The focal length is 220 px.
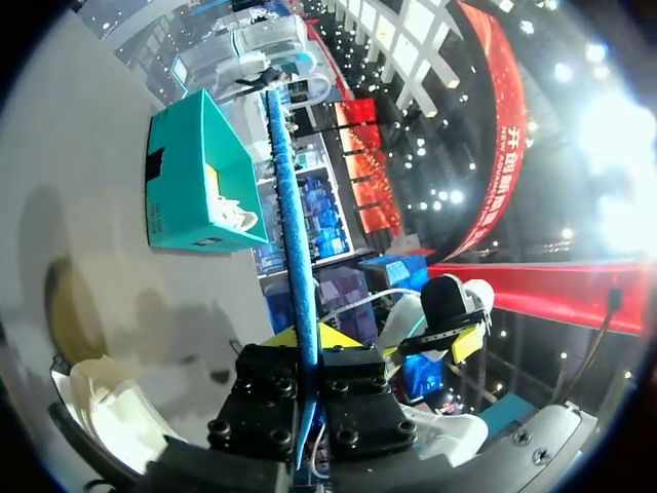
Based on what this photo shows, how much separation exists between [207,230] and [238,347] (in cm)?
37.1

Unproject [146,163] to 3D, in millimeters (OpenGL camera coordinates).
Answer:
(-342, 161, -297)

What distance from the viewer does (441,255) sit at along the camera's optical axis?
4862mm

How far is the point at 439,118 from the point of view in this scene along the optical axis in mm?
3996

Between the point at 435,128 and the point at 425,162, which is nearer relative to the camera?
the point at 435,128

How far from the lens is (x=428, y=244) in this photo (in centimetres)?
565.3

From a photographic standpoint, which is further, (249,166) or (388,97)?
(388,97)

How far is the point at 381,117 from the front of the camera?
5.99 m

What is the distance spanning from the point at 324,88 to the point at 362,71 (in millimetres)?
1876

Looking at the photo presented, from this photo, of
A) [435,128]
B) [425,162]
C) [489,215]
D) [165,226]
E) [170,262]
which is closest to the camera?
[165,226]

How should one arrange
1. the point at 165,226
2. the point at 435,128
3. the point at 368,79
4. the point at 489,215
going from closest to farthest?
the point at 165,226 < the point at 489,215 < the point at 435,128 < the point at 368,79

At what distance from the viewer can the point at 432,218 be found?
5.28 metres

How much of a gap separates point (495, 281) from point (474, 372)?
3371 mm

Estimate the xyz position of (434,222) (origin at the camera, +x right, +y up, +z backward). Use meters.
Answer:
(3.007, 0.635, -5.228)

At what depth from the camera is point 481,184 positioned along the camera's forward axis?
3.50 meters

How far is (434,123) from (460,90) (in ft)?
4.06

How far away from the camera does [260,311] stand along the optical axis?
0.81 m

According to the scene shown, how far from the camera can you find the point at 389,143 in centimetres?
607.8

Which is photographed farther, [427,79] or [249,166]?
[427,79]

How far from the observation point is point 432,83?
3.63 meters

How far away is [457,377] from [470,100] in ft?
24.28

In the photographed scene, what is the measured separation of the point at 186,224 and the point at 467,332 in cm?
40.1

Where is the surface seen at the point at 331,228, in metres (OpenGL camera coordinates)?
(0.263, 0.510, -6.275)
